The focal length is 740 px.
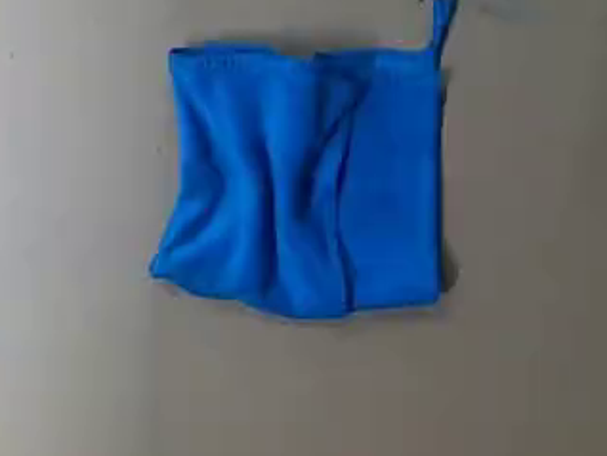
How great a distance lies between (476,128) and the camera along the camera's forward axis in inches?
16.57

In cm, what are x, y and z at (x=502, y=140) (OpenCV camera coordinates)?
(10.9, -4.8, 42.3)

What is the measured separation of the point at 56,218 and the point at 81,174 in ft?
0.099

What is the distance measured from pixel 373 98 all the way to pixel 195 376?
0.636 feet

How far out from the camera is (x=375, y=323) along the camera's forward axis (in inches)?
17.44

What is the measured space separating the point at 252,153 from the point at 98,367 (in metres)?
0.164

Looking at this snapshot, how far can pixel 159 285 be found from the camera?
0.429 metres

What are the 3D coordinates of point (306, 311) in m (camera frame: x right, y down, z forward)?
(0.001, 0.048, 0.424)

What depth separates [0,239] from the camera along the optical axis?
16.39 inches

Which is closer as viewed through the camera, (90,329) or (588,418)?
(90,329)

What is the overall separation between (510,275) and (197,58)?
217 mm

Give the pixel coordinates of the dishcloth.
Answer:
(304, 176)

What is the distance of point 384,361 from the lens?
44.9 cm

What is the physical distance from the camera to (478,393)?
1.500ft

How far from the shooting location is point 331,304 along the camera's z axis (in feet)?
1.386

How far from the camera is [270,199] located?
0.405 metres

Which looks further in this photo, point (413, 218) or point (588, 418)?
point (588, 418)
